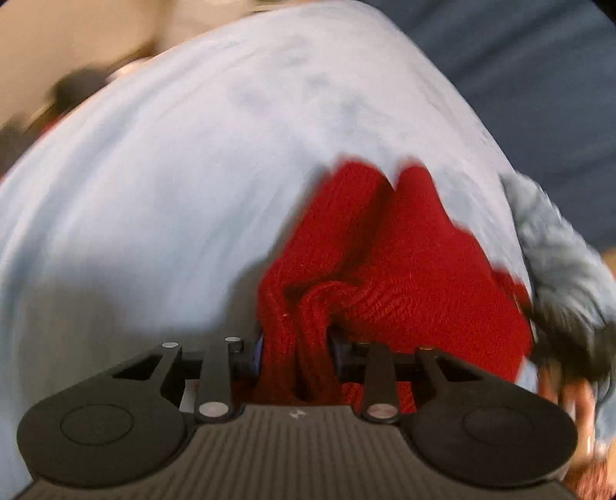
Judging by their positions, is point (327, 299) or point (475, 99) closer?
point (327, 299)

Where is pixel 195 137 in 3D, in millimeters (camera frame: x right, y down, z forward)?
(-82, -95, 199)

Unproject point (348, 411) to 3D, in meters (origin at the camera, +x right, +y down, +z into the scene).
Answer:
(0.011, 0.037, 0.061)

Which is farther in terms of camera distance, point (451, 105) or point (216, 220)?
point (451, 105)

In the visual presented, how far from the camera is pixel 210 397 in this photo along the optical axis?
0.214 ft

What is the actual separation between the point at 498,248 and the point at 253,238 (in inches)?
22.10

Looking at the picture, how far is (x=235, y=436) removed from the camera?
5.2cm

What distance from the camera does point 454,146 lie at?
1.864 feet

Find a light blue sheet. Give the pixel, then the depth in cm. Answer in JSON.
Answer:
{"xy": [162, 185], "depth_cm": 17.3}

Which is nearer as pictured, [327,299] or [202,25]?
[327,299]

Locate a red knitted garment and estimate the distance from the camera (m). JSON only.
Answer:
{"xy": [385, 262], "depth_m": 0.168}

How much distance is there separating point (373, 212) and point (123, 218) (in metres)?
0.179

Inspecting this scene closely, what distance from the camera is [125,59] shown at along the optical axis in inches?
22.73

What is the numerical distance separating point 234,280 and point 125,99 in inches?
6.95

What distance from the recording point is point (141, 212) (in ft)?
0.525

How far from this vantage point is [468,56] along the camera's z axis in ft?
2.481

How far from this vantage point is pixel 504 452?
0.123 ft

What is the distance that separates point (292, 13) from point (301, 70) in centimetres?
21.1

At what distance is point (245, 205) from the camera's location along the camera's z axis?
0.672 ft
